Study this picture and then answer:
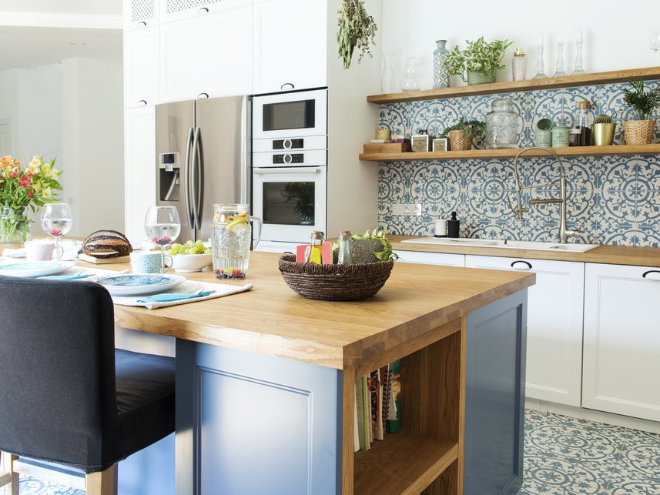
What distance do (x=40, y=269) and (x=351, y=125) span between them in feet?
8.02

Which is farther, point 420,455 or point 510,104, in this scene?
point 510,104

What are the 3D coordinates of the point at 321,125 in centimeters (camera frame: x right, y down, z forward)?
(-5, -72, 362)

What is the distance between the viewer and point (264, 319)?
4.15 feet

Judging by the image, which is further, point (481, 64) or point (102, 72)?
point (102, 72)

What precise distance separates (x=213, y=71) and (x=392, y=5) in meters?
1.27

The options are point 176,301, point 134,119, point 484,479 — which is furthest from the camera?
point 134,119

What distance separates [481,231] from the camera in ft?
12.5

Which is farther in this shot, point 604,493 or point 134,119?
point 134,119

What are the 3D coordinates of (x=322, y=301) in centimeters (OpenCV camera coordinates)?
(-2, 13, 151)

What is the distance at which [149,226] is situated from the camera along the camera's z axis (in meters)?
1.83

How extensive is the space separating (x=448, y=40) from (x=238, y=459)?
3.25m

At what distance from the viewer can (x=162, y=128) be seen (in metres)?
4.33

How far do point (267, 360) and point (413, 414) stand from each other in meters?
0.69

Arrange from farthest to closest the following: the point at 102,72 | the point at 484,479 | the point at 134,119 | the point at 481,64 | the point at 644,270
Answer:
the point at 102,72 > the point at 134,119 > the point at 481,64 > the point at 644,270 > the point at 484,479

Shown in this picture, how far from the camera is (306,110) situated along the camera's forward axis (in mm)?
3668

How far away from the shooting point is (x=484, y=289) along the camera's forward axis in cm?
170

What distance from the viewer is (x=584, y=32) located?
11.2 feet

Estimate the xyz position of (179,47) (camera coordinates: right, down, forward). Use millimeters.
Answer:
(-1051, -1401, 4264)

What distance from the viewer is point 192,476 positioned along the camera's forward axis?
1327 mm

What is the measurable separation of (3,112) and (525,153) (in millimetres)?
6851

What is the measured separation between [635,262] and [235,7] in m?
2.83

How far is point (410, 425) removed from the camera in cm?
173
